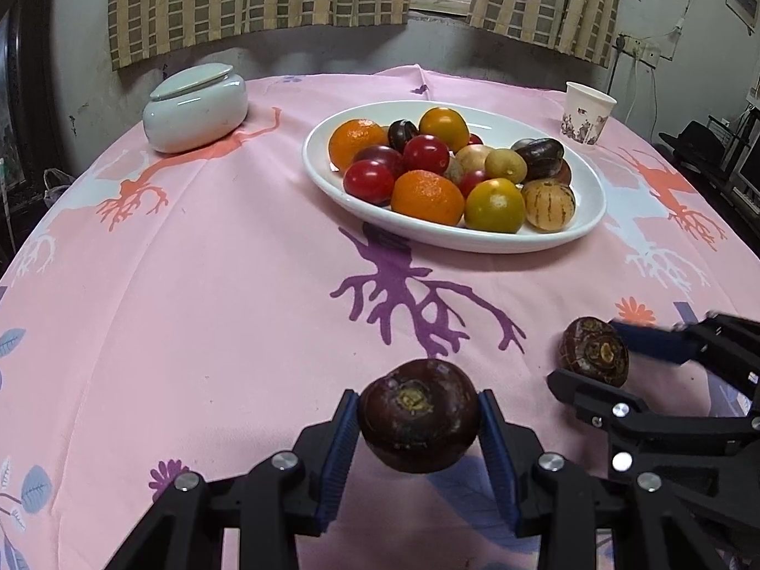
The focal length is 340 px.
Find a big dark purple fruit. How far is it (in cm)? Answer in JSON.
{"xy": [418, 414], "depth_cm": 10.5}
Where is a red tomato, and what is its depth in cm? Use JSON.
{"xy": [424, 153], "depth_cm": 20.0}
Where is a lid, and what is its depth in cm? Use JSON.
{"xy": [203, 74], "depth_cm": 25.5}
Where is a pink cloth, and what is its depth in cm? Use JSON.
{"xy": [191, 310], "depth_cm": 16.3}
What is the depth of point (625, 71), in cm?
80.7
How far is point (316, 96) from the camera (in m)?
0.375
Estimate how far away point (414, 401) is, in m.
0.108
